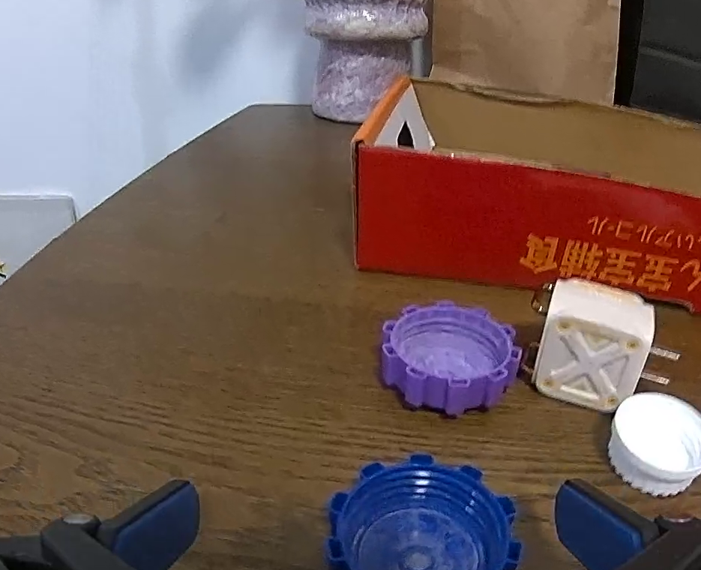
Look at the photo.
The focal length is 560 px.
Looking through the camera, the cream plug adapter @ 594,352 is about 0.196 m away.
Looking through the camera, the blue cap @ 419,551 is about 0.142 m away.
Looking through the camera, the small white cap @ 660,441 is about 0.170 m away.
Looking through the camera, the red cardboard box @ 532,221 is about 0.265 m away.
